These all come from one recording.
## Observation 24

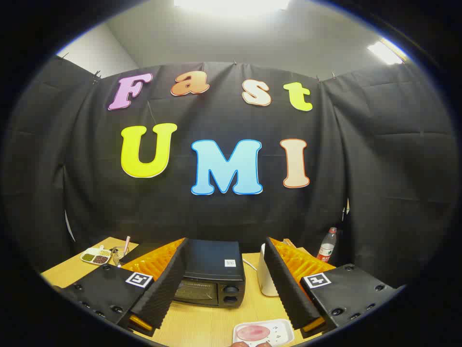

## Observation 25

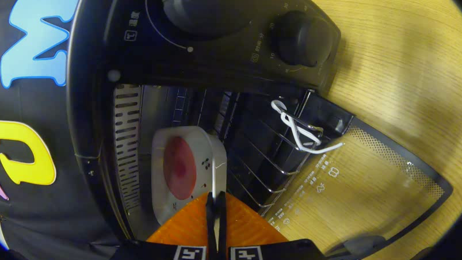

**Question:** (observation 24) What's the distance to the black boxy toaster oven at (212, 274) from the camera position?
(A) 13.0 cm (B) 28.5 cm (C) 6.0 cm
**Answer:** B

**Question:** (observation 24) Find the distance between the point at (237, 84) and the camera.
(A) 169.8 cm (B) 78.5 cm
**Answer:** B

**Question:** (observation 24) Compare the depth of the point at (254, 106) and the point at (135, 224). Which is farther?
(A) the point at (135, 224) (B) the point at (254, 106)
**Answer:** B

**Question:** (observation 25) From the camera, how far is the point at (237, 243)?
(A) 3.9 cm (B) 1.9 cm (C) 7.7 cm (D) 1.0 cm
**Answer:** C

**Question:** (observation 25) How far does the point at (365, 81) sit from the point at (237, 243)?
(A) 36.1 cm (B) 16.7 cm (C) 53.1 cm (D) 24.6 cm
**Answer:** B

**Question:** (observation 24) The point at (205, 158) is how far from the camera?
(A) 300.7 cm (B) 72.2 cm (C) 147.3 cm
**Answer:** B

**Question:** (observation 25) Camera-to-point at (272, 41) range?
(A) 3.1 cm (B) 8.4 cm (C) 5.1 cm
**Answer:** B

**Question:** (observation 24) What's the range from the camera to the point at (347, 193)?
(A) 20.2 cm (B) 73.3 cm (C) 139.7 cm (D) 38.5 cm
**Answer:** B

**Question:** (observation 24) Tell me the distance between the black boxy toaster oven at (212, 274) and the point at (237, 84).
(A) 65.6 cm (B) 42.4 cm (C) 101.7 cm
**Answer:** C

